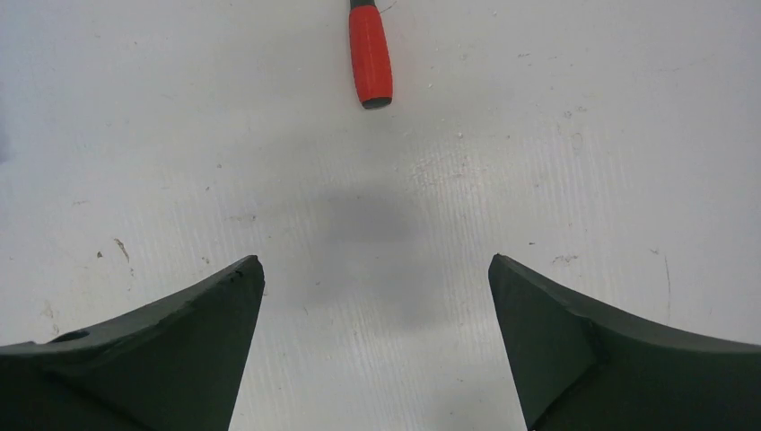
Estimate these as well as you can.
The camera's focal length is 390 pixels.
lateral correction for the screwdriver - 5 millimetres to the left
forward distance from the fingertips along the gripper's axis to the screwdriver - 130 millimetres
